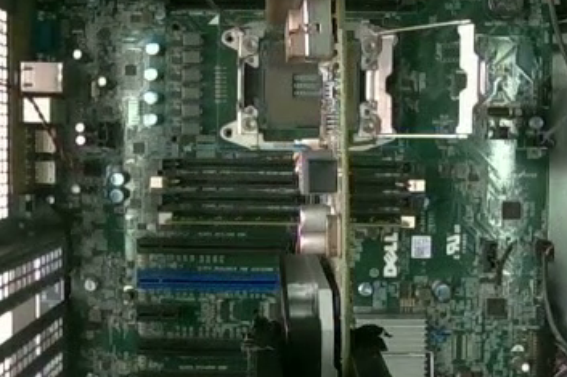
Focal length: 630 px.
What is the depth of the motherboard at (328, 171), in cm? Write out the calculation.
Real span ≈ 30.4 cm
Edge pixels: (26, 167), (546, 175)
Apparent span = √((546 − 26)² + (175 − 167)²) = 520 px
Distance = focal length × real span ÷ apparent span = 630 × 30.4 ÷ 520 = 36.8 cm
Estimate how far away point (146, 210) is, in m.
0.378
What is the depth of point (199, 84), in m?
0.374
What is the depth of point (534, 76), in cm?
37.0
